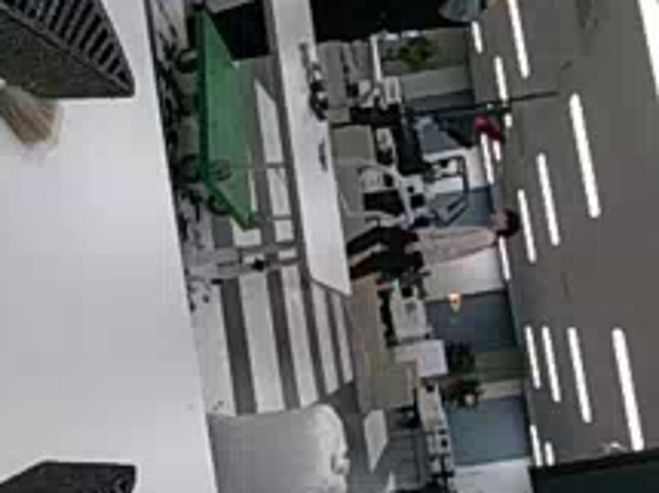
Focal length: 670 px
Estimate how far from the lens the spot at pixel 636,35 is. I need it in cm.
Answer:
481.3 centimeters.
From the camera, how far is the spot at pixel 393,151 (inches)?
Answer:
386.4 inches.
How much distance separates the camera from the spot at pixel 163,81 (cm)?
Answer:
290.7 centimeters.
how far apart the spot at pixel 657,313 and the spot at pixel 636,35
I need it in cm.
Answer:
215.2 centimeters.
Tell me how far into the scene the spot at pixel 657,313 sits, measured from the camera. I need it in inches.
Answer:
201.5 inches.
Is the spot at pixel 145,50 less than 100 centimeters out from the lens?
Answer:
Yes.
